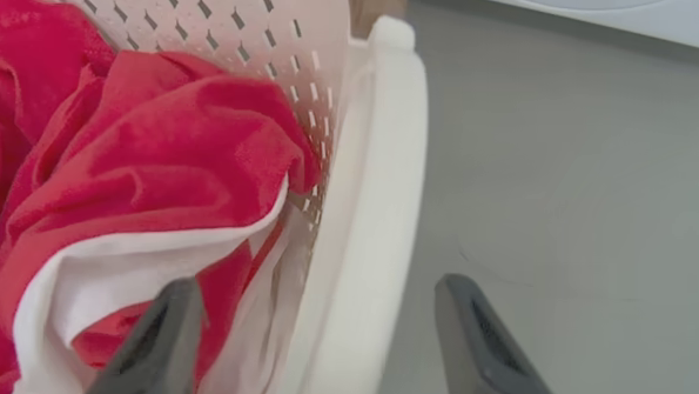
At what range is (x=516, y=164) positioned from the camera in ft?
0.859

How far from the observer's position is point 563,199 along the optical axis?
0.256 m

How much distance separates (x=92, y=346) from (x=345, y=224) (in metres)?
0.092

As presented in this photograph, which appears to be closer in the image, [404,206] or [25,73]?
[404,206]

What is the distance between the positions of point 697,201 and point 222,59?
20.7 centimetres

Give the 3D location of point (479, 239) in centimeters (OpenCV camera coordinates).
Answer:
(5.6, 1.8, 25.1)

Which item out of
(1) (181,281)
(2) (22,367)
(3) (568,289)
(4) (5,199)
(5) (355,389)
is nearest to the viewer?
(5) (355,389)

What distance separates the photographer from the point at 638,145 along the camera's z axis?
0.264 meters

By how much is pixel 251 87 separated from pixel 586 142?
169 mm

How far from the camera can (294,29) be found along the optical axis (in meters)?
0.156

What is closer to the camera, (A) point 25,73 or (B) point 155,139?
(B) point 155,139

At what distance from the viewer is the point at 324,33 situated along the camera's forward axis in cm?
13.9

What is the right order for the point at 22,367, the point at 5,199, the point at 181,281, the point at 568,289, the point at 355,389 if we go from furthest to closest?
the point at 568,289
the point at 5,199
the point at 22,367
the point at 181,281
the point at 355,389

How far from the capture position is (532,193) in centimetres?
25.8

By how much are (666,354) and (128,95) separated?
8.81 inches

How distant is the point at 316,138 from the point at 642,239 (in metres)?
0.163

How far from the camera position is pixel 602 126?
10.50 inches

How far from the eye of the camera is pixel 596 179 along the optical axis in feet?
0.851

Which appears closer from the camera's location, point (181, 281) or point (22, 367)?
point (181, 281)

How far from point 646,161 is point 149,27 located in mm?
215

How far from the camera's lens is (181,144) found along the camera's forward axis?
14.8cm

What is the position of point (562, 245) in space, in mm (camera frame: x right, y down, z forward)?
(90, 21, 250)

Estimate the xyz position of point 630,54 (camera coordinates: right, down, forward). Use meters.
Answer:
(0.131, -0.066, 0.278)
